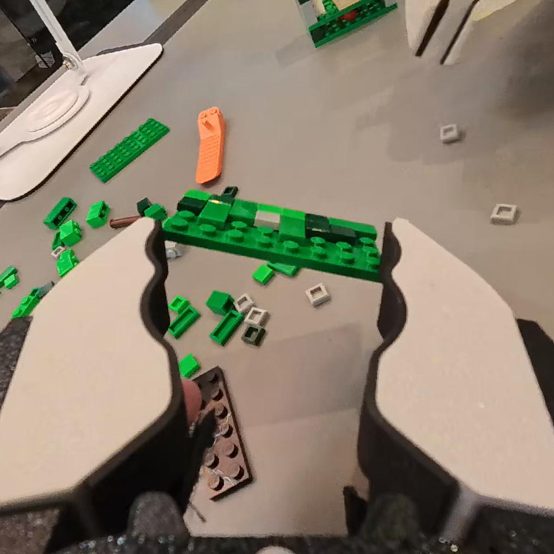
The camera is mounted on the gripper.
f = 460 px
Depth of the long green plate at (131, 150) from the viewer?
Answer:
about 346 millimetres
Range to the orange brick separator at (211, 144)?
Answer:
about 299 millimetres
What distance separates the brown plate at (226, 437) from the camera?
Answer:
about 174 millimetres
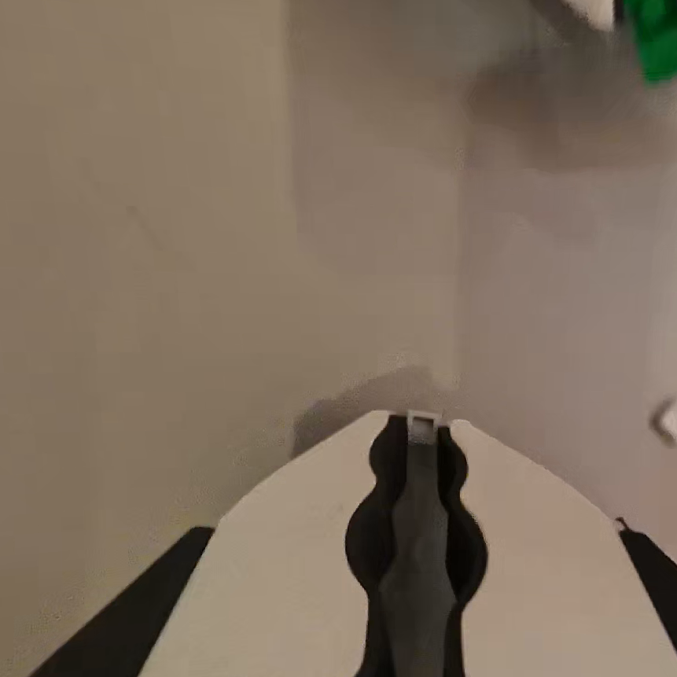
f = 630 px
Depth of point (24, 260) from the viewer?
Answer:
about 164 millimetres
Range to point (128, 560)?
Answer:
about 152 millimetres
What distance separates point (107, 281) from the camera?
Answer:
about 162 millimetres
